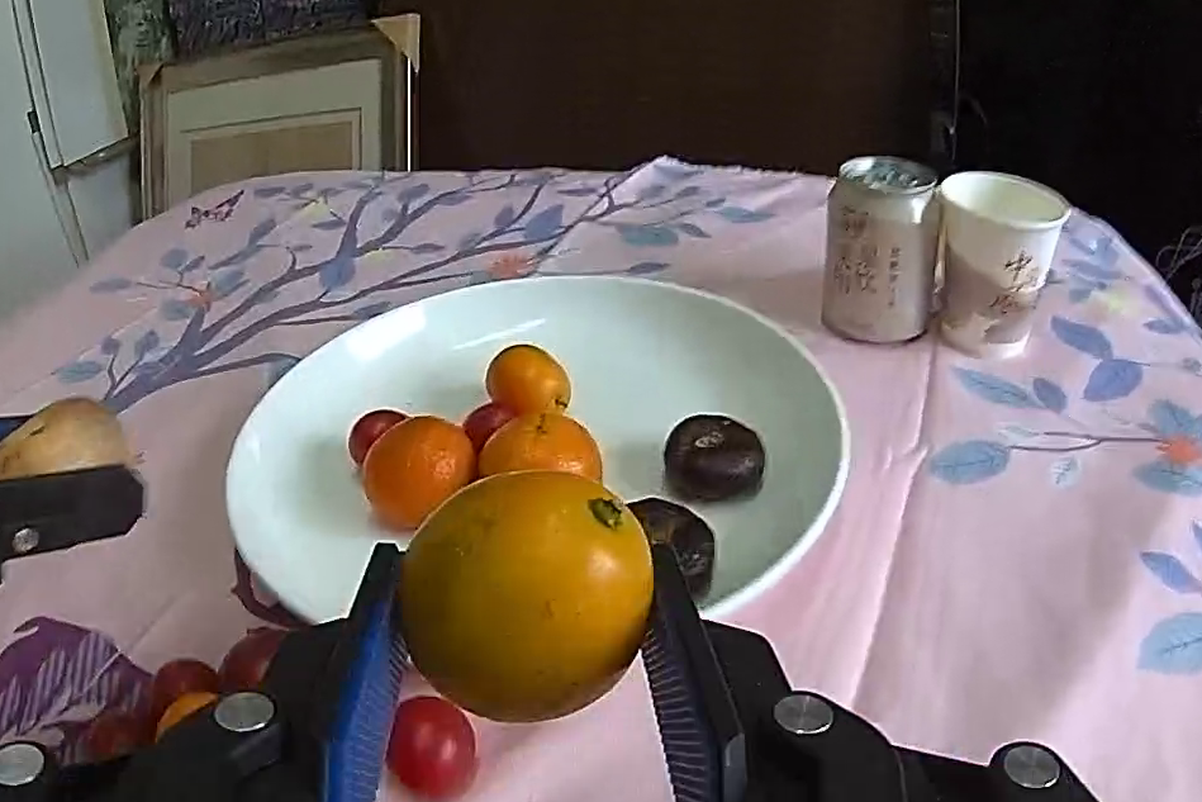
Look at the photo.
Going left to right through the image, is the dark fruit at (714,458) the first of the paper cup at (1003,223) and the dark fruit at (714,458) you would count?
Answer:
Yes.
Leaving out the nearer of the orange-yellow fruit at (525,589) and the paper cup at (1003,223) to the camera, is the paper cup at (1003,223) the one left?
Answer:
Yes.
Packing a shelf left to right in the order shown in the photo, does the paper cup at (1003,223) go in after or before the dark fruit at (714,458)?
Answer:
After.
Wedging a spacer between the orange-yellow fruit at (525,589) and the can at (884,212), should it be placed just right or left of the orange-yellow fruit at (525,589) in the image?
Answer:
Right.
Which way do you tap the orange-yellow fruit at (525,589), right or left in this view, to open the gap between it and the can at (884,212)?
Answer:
Left.
